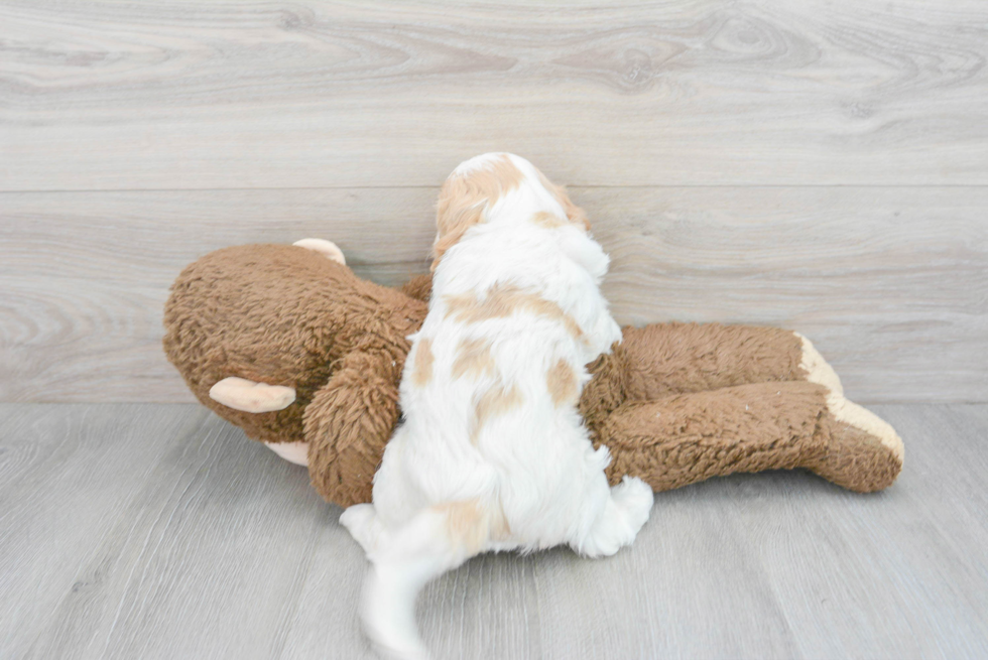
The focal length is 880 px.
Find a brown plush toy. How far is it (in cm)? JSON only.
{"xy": [633, 400], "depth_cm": 69.6}
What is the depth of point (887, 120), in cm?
67.8
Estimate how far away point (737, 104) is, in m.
0.673
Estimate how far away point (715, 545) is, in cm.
62.8
